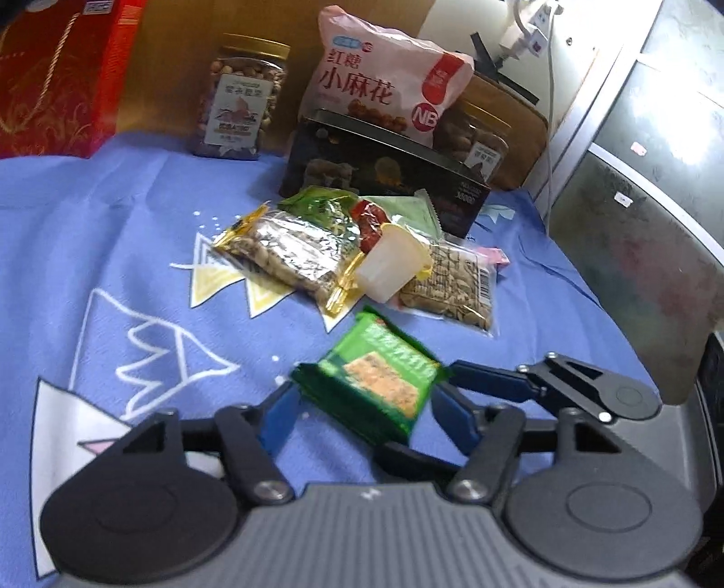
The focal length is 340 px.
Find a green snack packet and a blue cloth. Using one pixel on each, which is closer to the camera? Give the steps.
Green snack packet: pixel (375, 378), depth ≈ 16.0 cm
Blue cloth: pixel (104, 339), depth ≈ 12.6 cm
Comparison: 12.6 < 16.0
Closer to the camera: blue cloth
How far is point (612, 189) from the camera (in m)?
0.519
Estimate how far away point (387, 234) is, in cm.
22.9
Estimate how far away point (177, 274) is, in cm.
17.9
